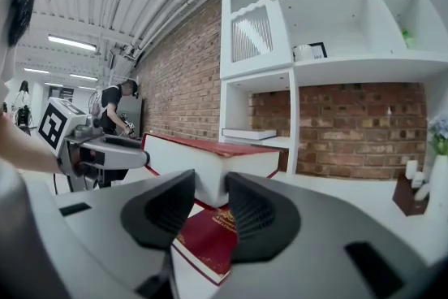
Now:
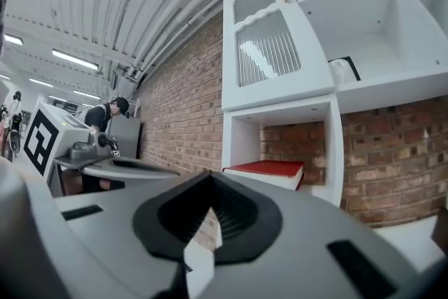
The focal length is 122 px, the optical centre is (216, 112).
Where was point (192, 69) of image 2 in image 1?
[192, 46]
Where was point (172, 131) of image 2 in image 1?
[174, 103]
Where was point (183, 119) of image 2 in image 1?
[184, 92]
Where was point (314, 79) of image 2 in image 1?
[279, 57]
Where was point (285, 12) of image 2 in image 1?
[268, 8]
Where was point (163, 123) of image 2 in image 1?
[165, 97]
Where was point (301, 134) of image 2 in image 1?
[280, 100]
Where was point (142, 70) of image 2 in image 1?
[140, 48]
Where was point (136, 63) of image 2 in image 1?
[135, 42]
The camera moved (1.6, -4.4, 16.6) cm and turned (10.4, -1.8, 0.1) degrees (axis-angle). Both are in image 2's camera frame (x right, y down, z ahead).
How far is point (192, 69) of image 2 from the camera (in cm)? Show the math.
Same point in image 1: (192, 46)
Lens distortion: too large to triangulate
Depth ≈ 116.4 cm
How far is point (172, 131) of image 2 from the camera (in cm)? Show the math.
Same point in image 1: (174, 103)
Lens distortion: small
With the camera's turn undone = (174, 103) rotated by (-10.4, 1.8, -0.1) degrees = (178, 125)
Disparity in x = 178 - 172 = 6 px, too small to triangulate
Depth ≈ 118.8 cm
